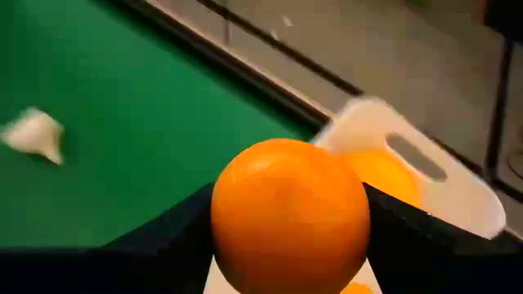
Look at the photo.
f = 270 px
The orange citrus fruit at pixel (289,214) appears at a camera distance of 2.9 inches.
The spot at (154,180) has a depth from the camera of 8.8 inches.
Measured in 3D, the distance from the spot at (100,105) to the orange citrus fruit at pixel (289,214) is 9.6 inches.
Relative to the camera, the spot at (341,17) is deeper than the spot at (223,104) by 59.0 inches.
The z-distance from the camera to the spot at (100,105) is 9.7 inches.
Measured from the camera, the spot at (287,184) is 2.9 inches away.
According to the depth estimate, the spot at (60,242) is 7.5 inches from the camera.
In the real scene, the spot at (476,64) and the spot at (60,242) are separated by 97.1 inches, point to point.
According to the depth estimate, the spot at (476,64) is 73.8 inches from the camera.
